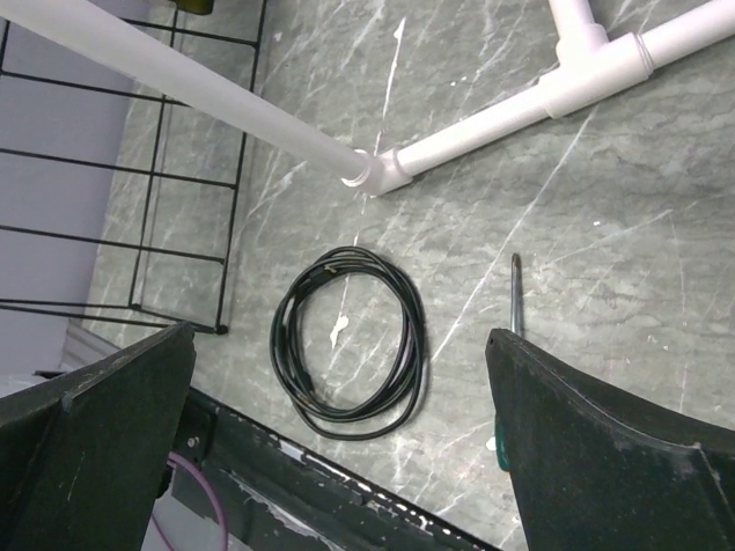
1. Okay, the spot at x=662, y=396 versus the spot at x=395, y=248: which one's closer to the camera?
the spot at x=662, y=396
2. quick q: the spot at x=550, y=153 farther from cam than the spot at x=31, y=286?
no
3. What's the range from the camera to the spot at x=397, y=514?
16.7 in
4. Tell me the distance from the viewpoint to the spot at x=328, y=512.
18.3 in
